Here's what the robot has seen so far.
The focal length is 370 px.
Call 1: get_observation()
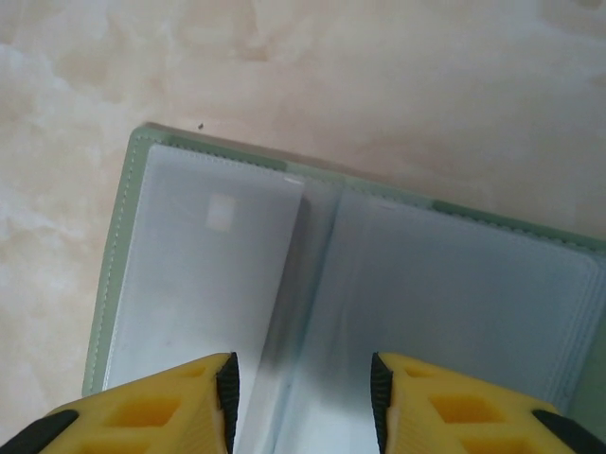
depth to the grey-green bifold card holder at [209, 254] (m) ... 0.116
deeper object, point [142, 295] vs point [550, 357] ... point [142, 295]
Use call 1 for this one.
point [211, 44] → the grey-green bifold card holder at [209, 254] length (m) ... 0.068
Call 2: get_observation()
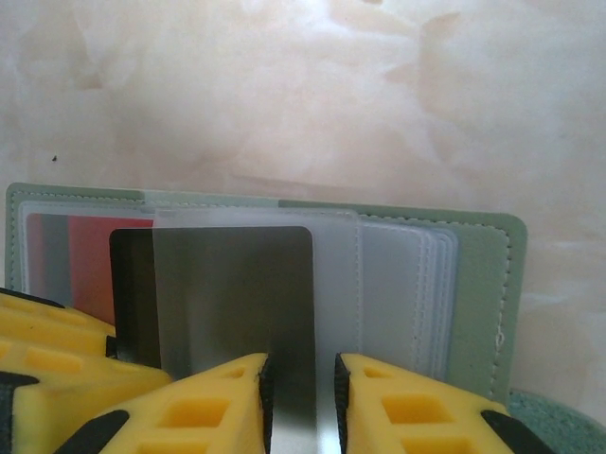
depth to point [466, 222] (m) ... 0.085
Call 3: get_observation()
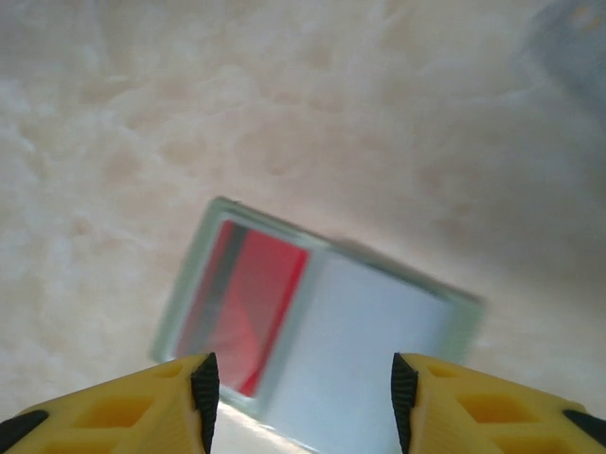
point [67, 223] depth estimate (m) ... 0.254
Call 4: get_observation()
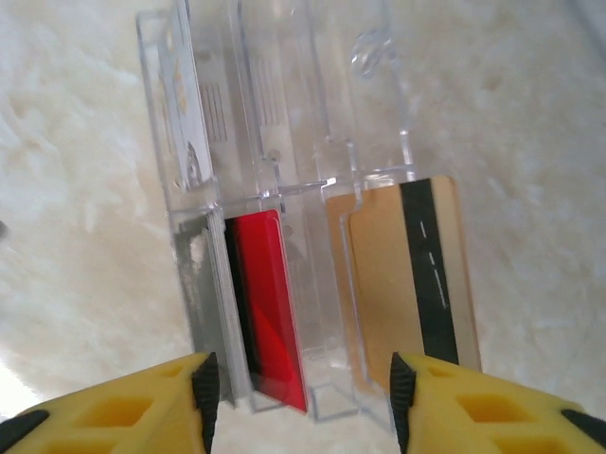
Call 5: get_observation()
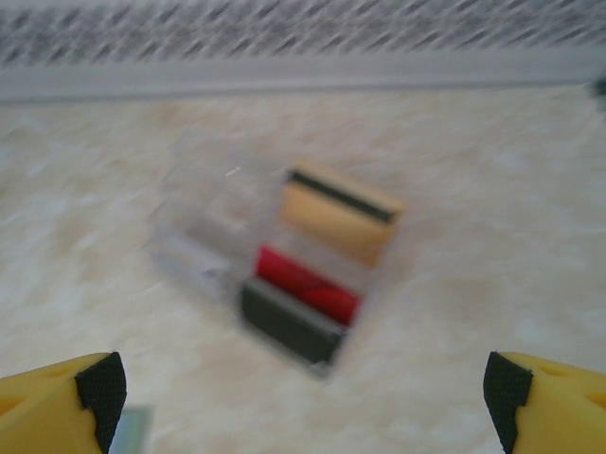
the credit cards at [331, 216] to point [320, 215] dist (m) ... 0.009
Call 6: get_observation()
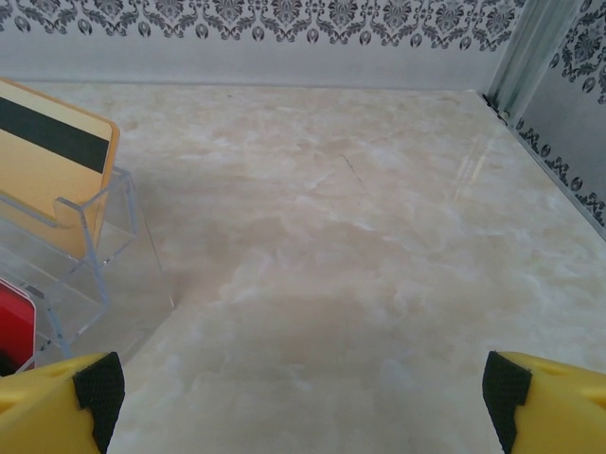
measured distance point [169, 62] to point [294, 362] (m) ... 0.361
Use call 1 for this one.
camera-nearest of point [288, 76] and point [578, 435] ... point [578, 435]
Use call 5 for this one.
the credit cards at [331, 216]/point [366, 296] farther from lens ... point [366, 296]
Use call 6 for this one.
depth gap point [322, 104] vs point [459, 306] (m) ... 0.163
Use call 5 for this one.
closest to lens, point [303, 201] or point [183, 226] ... point [303, 201]
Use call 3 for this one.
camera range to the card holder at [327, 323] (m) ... 0.192
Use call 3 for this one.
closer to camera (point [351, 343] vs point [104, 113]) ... point [351, 343]
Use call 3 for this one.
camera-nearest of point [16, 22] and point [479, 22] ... point [479, 22]
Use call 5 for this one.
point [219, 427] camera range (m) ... 0.280
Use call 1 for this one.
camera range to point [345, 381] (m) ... 0.105
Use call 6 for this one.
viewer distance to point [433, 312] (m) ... 0.221
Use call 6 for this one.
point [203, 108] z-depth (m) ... 0.364
